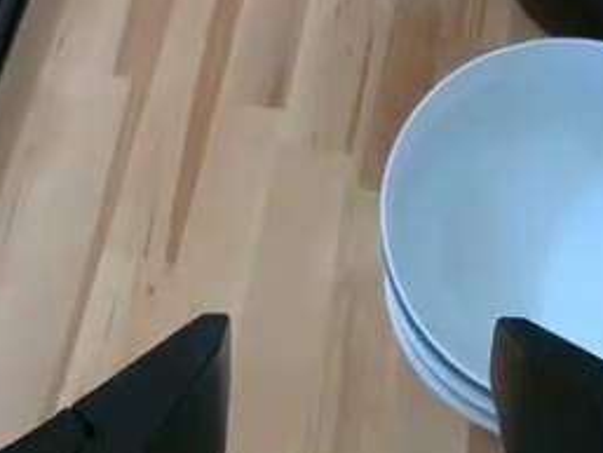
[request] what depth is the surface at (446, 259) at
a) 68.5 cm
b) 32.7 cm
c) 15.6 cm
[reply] b
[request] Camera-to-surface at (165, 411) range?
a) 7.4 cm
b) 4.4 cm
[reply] a
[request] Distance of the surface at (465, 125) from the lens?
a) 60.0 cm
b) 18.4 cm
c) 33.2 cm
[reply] c
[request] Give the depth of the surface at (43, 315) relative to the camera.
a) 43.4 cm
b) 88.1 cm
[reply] a
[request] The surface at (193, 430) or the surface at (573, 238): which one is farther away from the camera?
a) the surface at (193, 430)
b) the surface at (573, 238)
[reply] b
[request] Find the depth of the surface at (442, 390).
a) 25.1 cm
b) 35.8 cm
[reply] b
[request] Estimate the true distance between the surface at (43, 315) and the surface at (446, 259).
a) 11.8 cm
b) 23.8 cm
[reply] b
